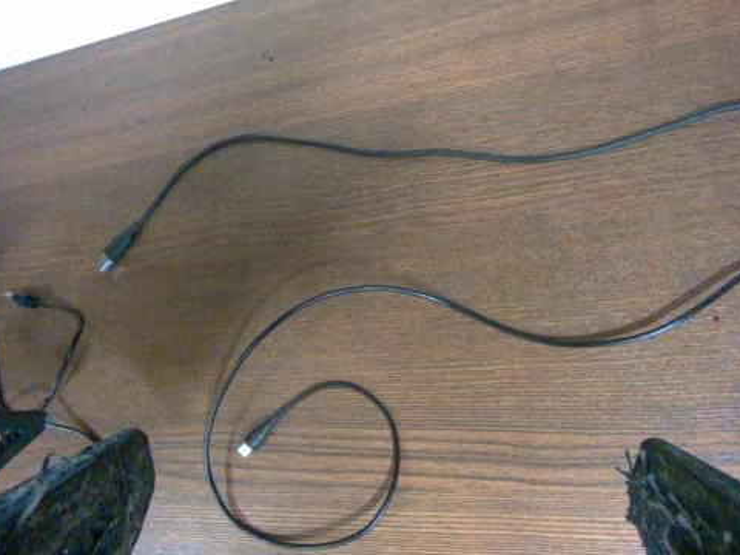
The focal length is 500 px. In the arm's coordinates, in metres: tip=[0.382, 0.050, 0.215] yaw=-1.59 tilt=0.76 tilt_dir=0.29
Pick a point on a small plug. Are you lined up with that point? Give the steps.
Small plug: at (121, 244)
Where the gripper would land, going straight down: (500, 437)
Gap right in the picture ~ -0.304 m
Gap up in the picture ~ 0.151 m
Picture right, in the arm's axes = (cos(yaw), sin(yaw)) = (cos(-1.59), sin(-1.59)) = (-0.019, -1.000)
Picture up, in the arm's axes = (-sin(yaw), cos(yaw)) = (1.000, -0.019)
Move = gap right * picture right + gap up * picture up = -0.304 * (-0.019, -1.000) + 0.151 * (1.000, -0.019) = (0.157, 0.301) m
Target = tip + move = (0.382, 0.050) + (0.157, 0.301) = (0.539, 0.351) m
Length of the move = sqrt(0.157**2 + 0.301**2) = 0.339 m
Lined up (within 0.02 m)? 0.339 >= 0.02, so no
